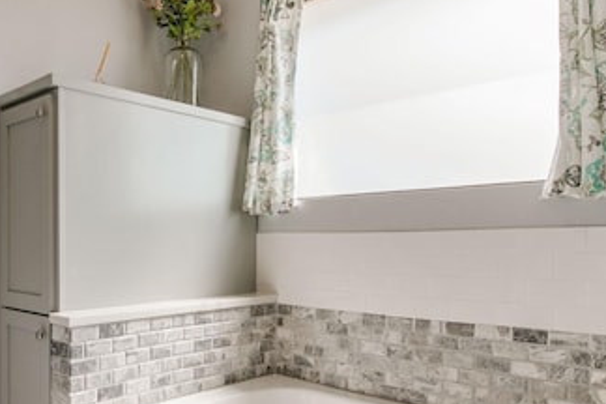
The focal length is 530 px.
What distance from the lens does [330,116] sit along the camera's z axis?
2404 mm

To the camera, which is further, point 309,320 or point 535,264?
point 309,320

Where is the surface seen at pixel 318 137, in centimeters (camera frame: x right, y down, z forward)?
(5, -28, 242)

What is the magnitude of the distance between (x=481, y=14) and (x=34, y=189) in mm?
1703

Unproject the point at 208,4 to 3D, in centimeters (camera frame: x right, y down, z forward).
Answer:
(-46, -93, 251)

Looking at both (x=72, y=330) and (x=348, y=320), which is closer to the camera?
(x=72, y=330)

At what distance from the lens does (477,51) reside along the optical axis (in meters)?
2.05

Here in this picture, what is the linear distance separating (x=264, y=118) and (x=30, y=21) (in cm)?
107

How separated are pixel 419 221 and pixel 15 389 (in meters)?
1.64

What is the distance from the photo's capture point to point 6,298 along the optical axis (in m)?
1.86

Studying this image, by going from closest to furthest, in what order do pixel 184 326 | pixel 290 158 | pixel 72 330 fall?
pixel 72 330 → pixel 184 326 → pixel 290 158

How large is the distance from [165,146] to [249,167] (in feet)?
1.40

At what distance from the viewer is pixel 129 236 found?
192 cm

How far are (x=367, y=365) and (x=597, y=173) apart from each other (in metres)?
1.02

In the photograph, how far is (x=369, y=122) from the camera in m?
2.28

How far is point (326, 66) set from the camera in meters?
2.44

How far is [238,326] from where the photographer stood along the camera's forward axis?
221 centimetres

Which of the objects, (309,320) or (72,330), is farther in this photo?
(309,320)

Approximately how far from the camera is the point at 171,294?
2074 mm

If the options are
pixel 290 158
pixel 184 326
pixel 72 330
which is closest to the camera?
pixel 72 330

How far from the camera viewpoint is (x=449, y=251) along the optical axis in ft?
6.52

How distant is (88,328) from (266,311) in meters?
0.90

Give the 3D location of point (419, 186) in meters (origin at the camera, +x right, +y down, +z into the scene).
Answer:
(0.42, -0.05, 2.12)
